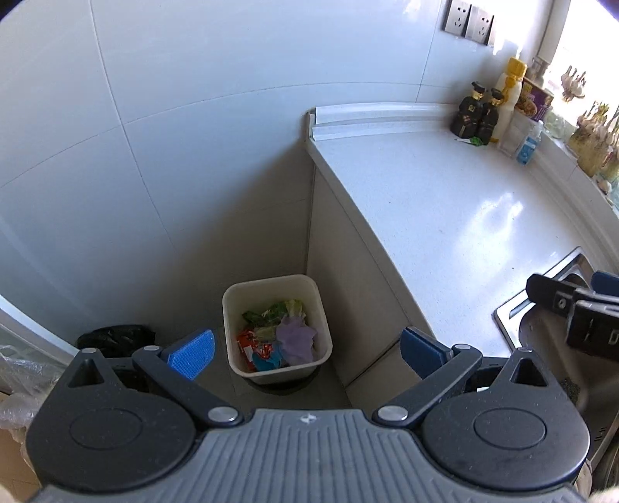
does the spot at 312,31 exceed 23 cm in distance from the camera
Yes.
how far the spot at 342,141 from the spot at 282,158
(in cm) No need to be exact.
Just about 13 cm.
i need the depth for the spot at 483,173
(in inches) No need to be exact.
Looks like 20 in.
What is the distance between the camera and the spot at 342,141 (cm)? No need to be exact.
It's 52 cm away.
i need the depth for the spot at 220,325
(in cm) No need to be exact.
Roughly 106 cm from the viewpoint.
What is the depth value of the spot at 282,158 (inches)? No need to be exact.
It's roughly 22 in from the lens.
